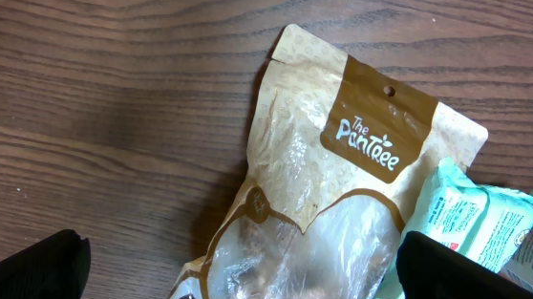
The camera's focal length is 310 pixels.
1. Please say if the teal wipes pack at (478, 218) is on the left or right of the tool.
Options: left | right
right
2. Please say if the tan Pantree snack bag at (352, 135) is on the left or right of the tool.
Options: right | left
right
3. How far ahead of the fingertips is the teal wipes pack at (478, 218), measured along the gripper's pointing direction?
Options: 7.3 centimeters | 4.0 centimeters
7.3 centimeters
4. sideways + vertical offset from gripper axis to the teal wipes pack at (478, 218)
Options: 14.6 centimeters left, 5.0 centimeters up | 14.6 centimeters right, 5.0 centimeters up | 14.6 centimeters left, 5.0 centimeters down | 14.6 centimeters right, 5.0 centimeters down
14.6 centimeters right, 5.0 centimeters down
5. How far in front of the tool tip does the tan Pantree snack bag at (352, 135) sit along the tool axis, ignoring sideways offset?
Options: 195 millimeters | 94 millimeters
94 millimeters
